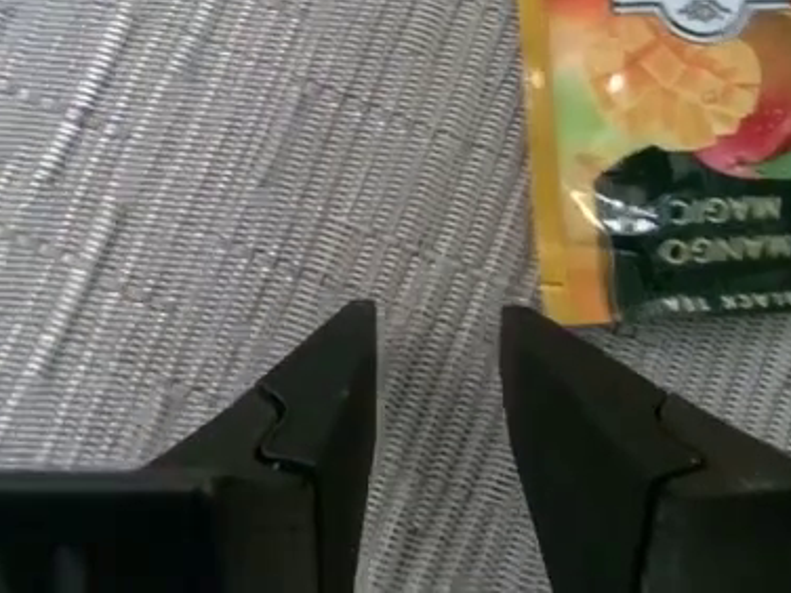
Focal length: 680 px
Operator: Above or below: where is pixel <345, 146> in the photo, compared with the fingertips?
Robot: Above.
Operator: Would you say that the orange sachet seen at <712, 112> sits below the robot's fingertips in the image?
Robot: No.
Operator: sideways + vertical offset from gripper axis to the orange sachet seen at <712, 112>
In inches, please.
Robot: Right 1.8 inches, up 1.3 inches.
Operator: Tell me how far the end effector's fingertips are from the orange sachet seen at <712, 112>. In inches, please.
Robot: 2.4 inches.
